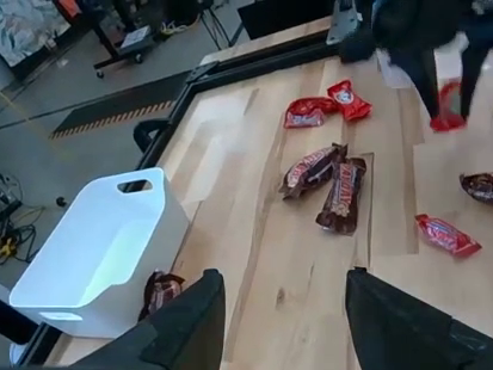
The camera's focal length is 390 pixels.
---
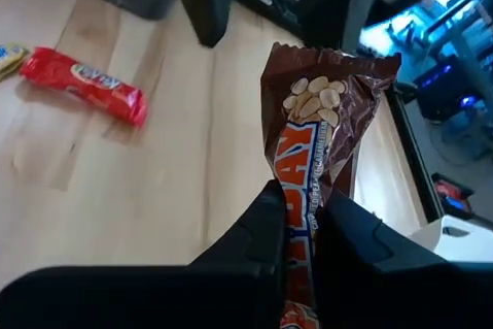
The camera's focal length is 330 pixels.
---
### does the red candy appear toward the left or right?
Left.

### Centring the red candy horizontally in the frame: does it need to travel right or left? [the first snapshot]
Left.

